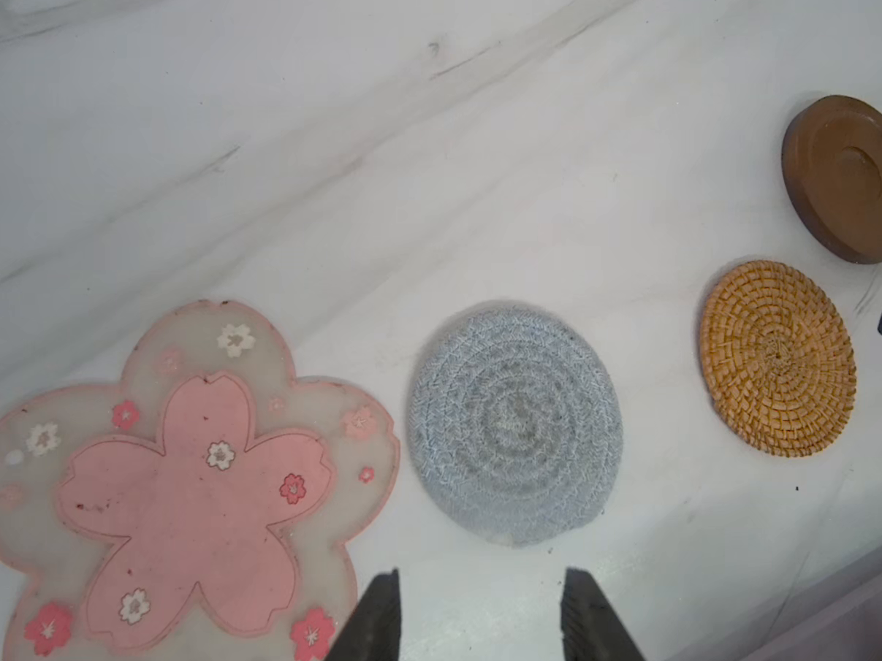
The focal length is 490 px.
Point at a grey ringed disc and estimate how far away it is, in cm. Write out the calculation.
Position in the image: (513, 428)
Endpoints: (409, 461), (612, 384)
Apparent span = √((612 - 409)² + (461 - 384)²) = 217 px
Physical span ≈ 10.7 cm
Depth = focal length × physical span / apparent span = 490 × 10.7 / 217 = 24.2 cm
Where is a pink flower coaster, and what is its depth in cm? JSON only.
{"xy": [185, 513], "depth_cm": 19.5}
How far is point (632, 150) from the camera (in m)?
0.29
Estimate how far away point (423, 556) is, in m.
0.22
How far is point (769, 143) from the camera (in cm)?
32.5
